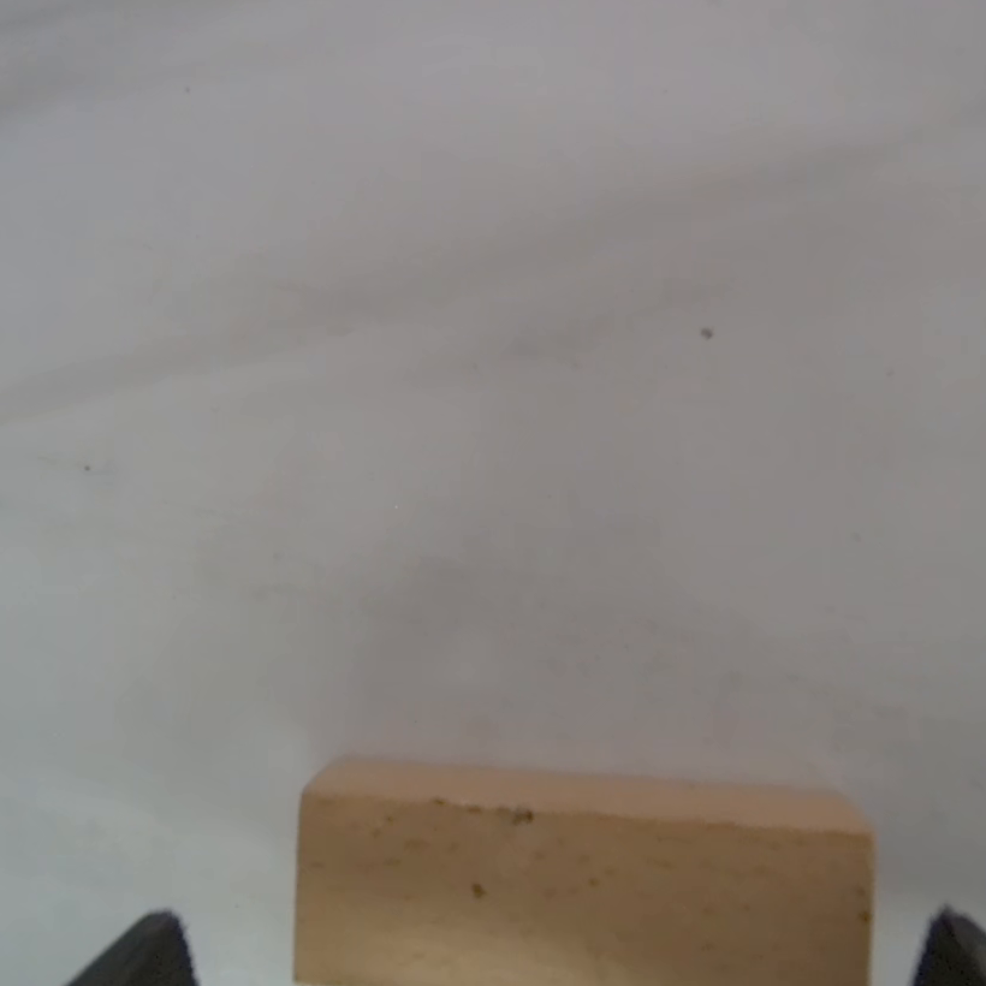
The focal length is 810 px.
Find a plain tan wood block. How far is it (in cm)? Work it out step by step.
Location: (584, 895)
Endpoints: (295, 868), (873, 916)
Size in the image = sqrt((873 - 295)**2 + (916 - 868)**2) = 580 px
True size ~ 7.2 cm
Depth = focal length * true size / size in the image = 810 * 7.2 / 580 = 10.1 cm
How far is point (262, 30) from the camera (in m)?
0.12
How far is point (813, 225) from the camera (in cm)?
11.6
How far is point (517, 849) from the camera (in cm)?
10.0
